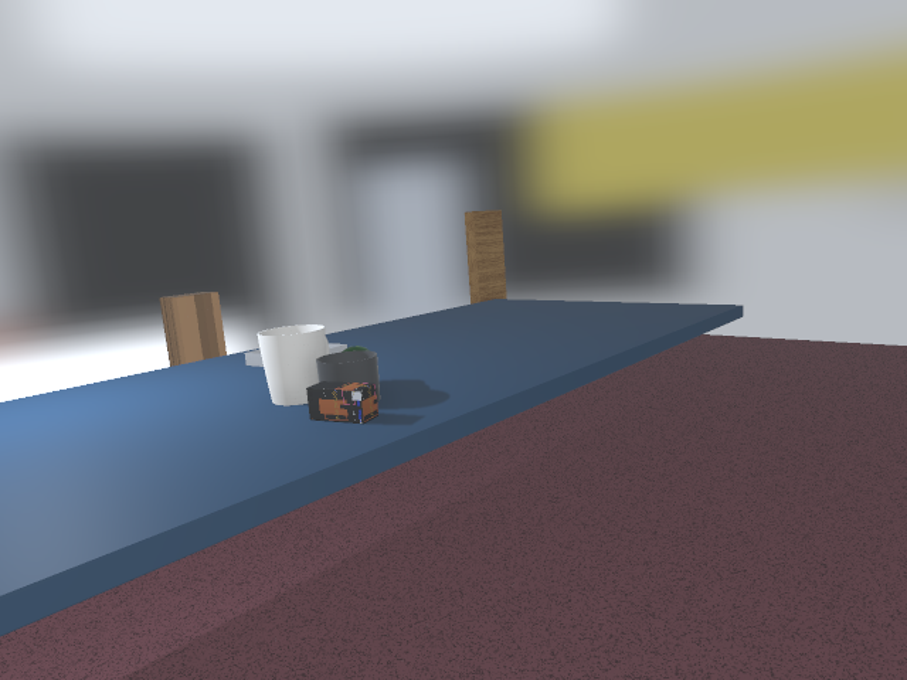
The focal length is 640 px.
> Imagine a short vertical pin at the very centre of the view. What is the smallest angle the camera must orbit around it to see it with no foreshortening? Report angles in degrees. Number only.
10
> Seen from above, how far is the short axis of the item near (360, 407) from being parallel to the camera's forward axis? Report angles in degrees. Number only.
25
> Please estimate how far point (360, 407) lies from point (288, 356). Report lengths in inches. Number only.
6.6
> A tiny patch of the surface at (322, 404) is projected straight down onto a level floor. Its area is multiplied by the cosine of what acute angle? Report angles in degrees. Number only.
90
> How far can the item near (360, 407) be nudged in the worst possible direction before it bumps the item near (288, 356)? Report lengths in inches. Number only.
2.5
